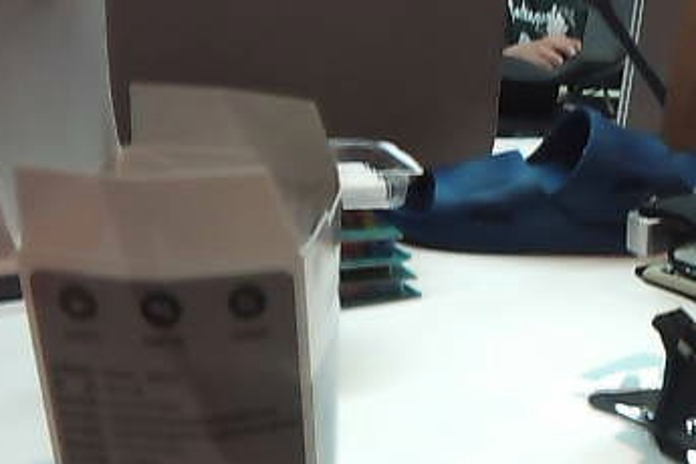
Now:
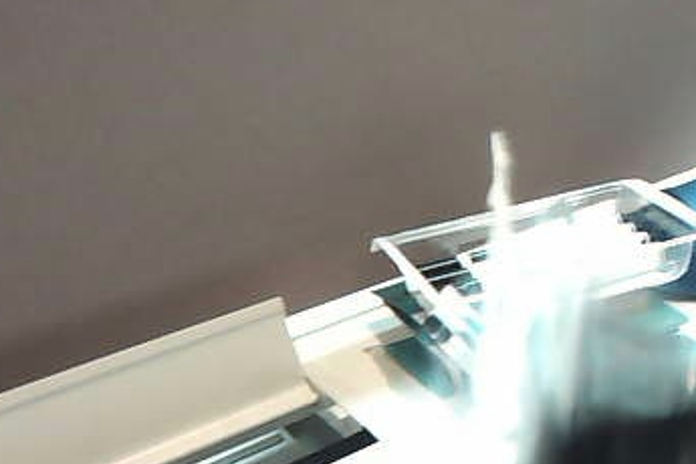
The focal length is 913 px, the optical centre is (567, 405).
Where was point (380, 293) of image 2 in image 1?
hidden
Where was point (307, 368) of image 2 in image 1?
hidden
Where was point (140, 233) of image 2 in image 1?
out of view
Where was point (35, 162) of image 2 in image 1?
out of view
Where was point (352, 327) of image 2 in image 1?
hidden
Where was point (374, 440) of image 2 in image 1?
hidden
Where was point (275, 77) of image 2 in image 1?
[108, 10]
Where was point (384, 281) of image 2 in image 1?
hidden
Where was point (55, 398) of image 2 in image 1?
out of view
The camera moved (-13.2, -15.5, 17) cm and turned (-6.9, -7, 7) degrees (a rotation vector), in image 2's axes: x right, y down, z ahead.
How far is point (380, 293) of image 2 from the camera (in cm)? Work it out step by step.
Match in image 1: hidden, so can't triangulate
Depth ≈ 57.3 cm
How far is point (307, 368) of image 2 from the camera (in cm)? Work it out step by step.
Match in image 1: hidden, so can't triangulate
Depth ≈ 58.4 cm
